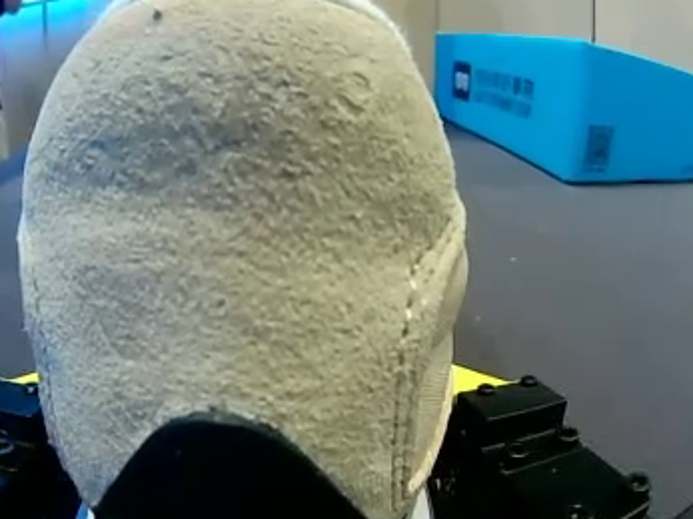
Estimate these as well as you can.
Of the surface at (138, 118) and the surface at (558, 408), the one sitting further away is the surface at (558, 408).
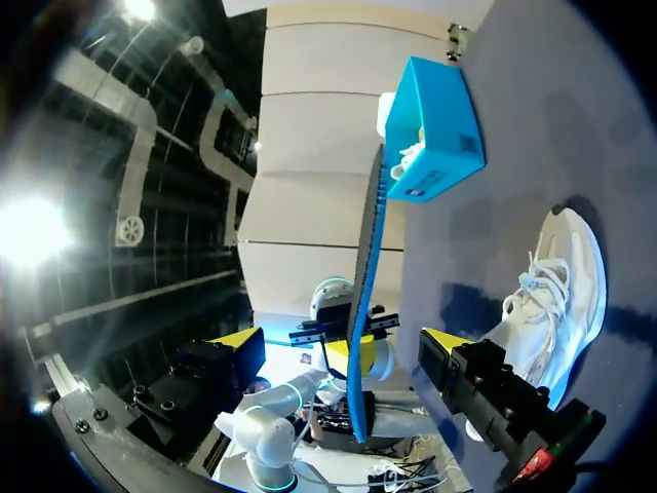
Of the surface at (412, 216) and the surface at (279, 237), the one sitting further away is the surface at (279, 237).
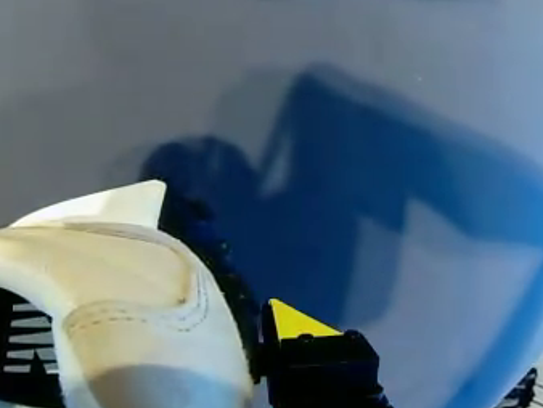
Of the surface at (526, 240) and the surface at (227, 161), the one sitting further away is the surface at (526, 240).
